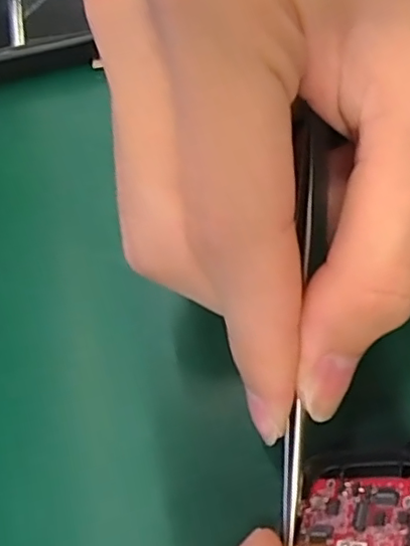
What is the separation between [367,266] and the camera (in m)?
0.113

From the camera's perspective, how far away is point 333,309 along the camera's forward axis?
0.116 meters

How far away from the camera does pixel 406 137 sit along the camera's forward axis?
11.0cm

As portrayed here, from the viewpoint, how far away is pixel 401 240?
4.40 inches

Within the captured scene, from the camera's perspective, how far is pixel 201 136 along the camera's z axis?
0.105 meters

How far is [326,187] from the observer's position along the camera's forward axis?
142mm

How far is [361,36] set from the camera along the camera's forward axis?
0.113 m

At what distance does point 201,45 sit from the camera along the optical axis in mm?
100

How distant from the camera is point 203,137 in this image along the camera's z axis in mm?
105
